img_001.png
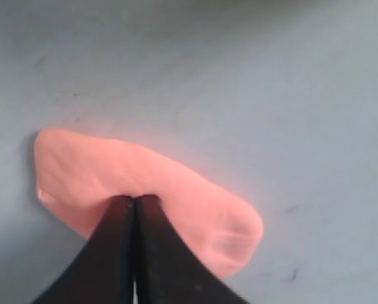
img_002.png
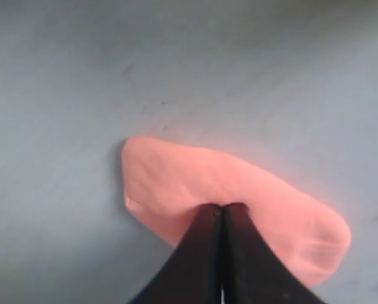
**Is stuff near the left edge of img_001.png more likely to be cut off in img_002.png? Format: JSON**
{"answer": "no"}

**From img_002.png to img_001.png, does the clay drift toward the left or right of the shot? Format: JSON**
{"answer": "left"}

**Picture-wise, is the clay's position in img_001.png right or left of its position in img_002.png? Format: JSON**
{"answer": "left"}

